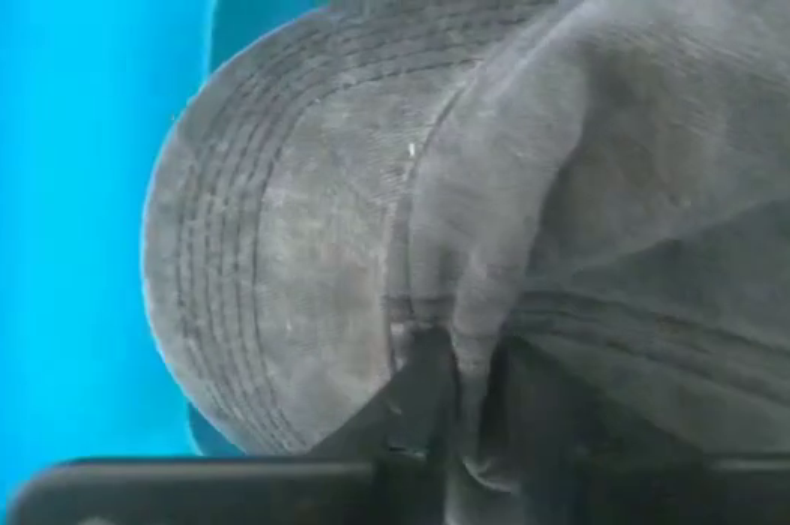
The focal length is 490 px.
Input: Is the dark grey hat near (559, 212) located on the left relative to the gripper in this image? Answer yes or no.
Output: no
